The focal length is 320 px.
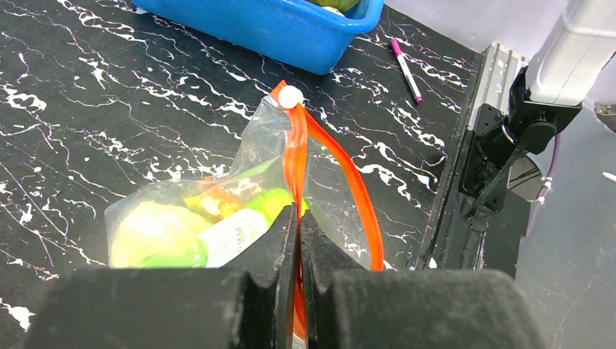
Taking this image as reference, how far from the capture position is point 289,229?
11.5 cm

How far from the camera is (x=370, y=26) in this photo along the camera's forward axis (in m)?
0.390

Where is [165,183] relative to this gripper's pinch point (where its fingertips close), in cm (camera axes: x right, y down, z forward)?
(-15.9, -1.2, 22.2)

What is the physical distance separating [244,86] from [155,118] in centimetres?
13.2

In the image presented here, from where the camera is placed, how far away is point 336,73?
51.5 cm

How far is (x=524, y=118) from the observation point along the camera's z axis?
0.397 m

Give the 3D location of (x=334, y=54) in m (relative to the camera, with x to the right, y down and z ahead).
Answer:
(0.046, -0.176, 0.449)

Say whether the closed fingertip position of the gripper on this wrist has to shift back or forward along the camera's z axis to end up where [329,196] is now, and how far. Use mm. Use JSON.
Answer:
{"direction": "forward", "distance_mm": 264}

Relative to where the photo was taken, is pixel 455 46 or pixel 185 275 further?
pixel 455 46

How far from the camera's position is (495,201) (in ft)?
1.521

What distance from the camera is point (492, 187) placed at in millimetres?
455

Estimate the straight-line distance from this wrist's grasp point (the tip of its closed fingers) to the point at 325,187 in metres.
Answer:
0.271

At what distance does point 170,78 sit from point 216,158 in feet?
0.469

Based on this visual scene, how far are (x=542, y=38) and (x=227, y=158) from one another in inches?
25.53

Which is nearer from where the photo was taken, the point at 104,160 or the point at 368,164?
the point at 104,160

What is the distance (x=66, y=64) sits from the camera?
0.414 metres

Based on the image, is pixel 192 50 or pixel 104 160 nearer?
pixel 104 160

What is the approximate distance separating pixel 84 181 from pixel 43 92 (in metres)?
0.140

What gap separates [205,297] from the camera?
3.5cm

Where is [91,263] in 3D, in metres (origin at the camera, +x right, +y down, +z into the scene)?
(-0.217, 0.088, 0.319)

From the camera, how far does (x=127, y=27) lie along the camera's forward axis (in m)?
0.462

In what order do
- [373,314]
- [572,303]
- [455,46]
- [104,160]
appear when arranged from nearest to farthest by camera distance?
1. [373,314]
2. [104,160]
3. [572,303]
4. [455,46]

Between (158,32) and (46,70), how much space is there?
157 millimetres

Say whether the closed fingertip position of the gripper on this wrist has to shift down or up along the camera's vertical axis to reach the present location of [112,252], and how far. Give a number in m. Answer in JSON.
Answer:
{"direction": "down", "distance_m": 0.059}

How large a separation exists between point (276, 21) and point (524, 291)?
48.8 cm

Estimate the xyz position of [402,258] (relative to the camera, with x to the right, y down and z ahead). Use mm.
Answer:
(127, 102, 397)

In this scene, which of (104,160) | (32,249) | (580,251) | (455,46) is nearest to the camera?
(32,249)
